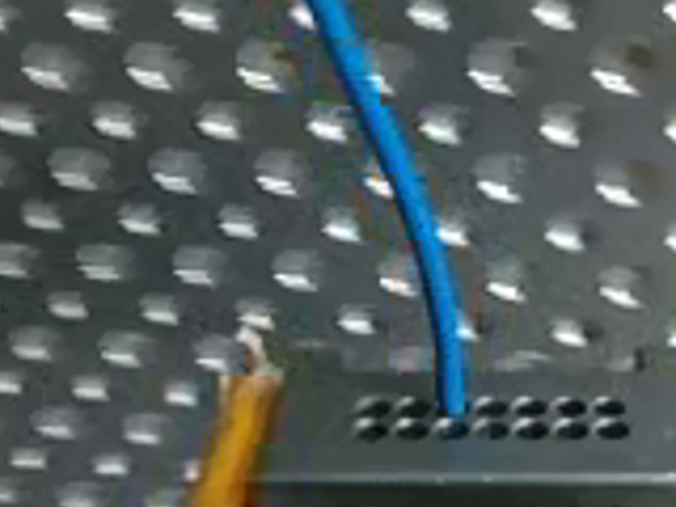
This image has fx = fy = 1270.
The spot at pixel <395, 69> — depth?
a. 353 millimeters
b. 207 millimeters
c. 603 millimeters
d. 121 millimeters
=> b
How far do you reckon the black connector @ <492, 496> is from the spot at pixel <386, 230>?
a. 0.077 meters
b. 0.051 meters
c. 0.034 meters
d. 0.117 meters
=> d
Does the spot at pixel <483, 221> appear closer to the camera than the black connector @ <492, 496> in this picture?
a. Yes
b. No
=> b
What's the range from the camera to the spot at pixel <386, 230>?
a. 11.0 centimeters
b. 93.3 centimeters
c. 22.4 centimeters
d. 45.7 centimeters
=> c
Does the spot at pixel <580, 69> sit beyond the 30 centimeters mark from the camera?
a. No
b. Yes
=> a
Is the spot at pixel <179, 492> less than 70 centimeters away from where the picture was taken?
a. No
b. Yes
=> b
